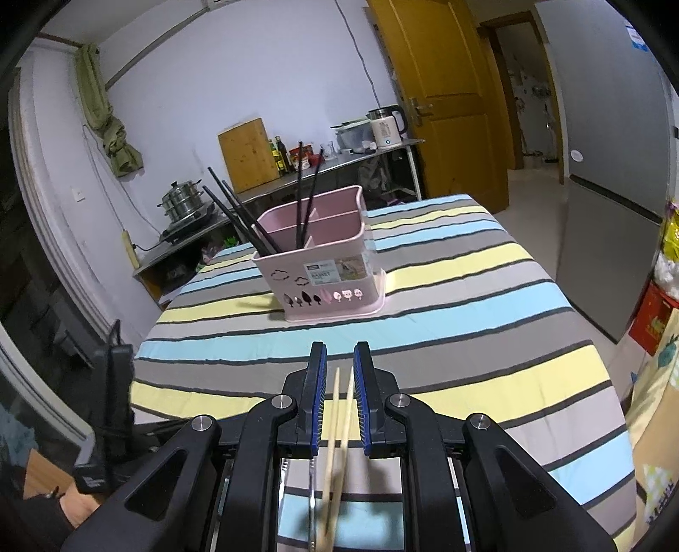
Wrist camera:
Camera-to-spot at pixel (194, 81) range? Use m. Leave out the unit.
1.12
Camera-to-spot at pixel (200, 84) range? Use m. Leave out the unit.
1.15
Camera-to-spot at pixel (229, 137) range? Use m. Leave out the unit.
1.38
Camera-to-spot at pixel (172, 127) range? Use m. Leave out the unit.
1.24
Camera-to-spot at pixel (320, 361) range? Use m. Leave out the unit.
0.10
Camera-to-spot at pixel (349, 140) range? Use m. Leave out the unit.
1.45
